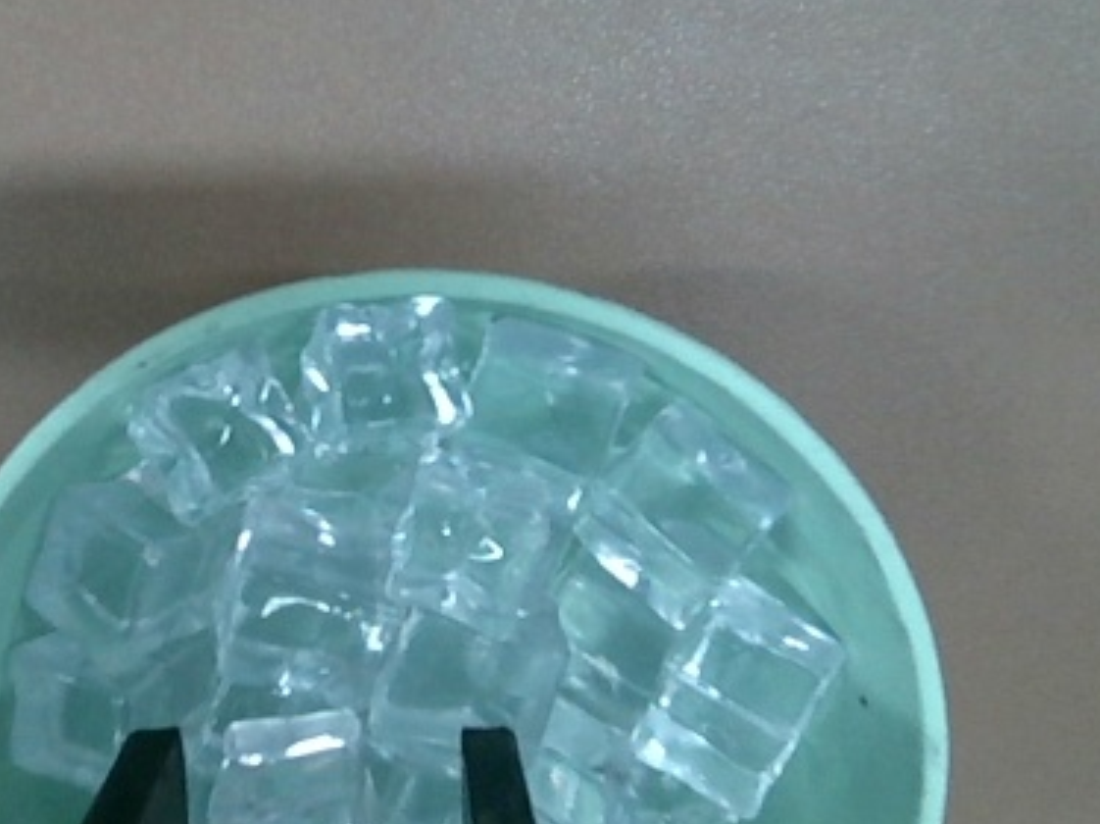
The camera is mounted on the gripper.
Right or left: which way would the ice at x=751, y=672 need to move to be horizontally centred in the frame?
Left.
Does the ice measure narrower than 2 inches? Yes or no?
Yes.
